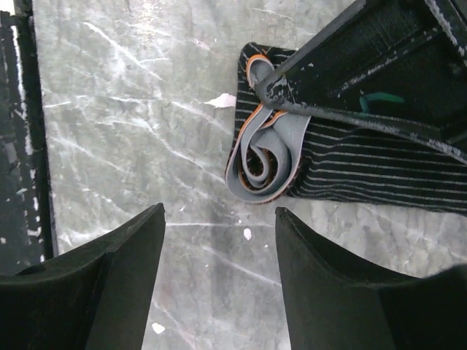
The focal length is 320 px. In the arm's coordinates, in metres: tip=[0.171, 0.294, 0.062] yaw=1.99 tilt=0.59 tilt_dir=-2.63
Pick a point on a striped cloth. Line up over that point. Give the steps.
Striped cloth: pixel (364, 165)
Spot straight below the gripper: (226, 178)
Error right in the picture ≈ 0.077 m
Error up in the picture ≈ 0.015 m
Picture right, in the arm's axes = (cos(yaw), sin(yaw)) = (cos(1.99), sin(1.99)) = (-0.407, 0.913)
Picture up, in the arm's axes = (-sin(yaw), cos(yaw)) = (-0.913, -0.407)
Move = error right × picture right + error up × picture up = 0.077 × (-0.407, 0.913) + 0.015 × (-0.913, -0.407) = (-0.045, 0.064) m
Goal = tip + move = (0.171, 0.294) + (-0.045, 0.064) = (0.126, 0.358) m
Length of the move = √((-0.045)² + 0.064²) = 0.078 m
Lined up already (within 0.02 m)? 0.078 ≥ 0.02, so no
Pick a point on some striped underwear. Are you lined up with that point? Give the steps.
Striped underwear: pixel (302, 157)
Spot straight below the gripper: (226, 178)
Error right in the picture ≈ 0.042 m
Error up in the picture ≈ 0.021 m
Picture right, in the arm's axes = (cos(yaw), sin(yaw)) = (cos(1.99), sin(1.99)) = (-0.407, 0.913)
Picture up, in the arm's axes = (-sin(yaw), cos(yaw)) = (-0.913, -0.407)
Move = error right × picture right + error up × picture up = 0.042 × (-0.407, 0.913) + 0.021 × (-0.913, -0.407) = (-0.036, 0.030) m
Goal = tip + move = (0.171, 0.294) + (-0.036, 0.030) = (0.135, 0.324) m
Length of the move = √((-0.036)² + 0.030²) = 0.047 m
Lined up (within 0.02 m)? 0.047 ≥ 0.02, so no
